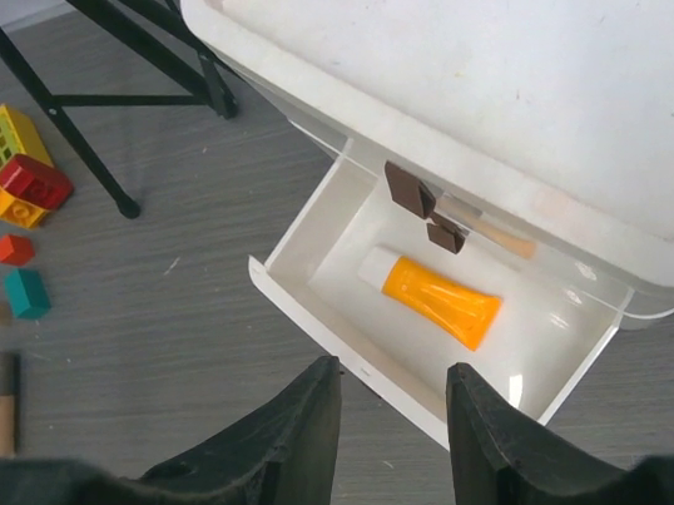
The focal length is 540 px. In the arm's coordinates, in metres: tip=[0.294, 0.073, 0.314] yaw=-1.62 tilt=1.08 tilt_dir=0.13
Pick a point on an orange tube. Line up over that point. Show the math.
Orange tube: at (457, 307)
Spot straight below the gripper: (515, 392)
Gap right in the image ~ -0.038 m
Gap up in the image ~ 0.067 m
Image right, in the arm's axes = (cos(yaw), sin(yaw)) = (cos(-1.62), sin(-1.62)) = (-0.049, -0.999)
Image up, in the arm's axes = (-sin(yaw), cos(yaw)) = (0.999, -0.049)
Move = gap right * image right + gap up * image up = -0.038 * (-0.049, -0.999) + 0.067 * (0.999, -0.049) = (0.069, 0.035) m
Target = tip + move = (0.294, 0.073) + (0.069, 0.035) = (0.363, 0.108) m
Length of the move = sqrt(0.069**2 + 0.035**2) = 0.077 m
Lined up to begin with (within 0.02 m)? 0.077 >= 0.02, so no
